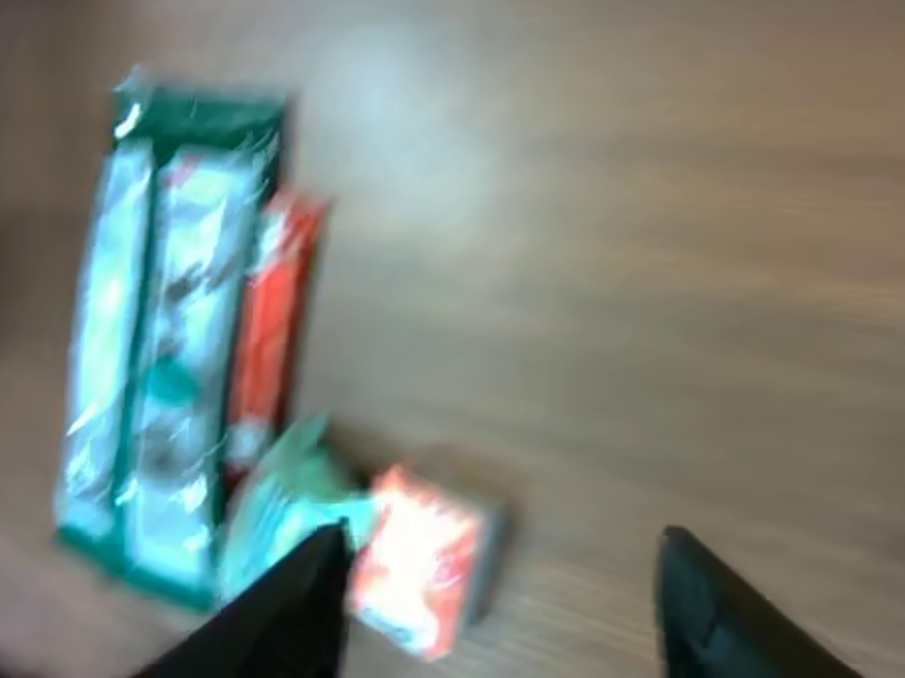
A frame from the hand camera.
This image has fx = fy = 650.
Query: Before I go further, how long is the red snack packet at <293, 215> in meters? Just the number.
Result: 0.161
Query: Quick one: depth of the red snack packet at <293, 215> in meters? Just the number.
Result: 0.332
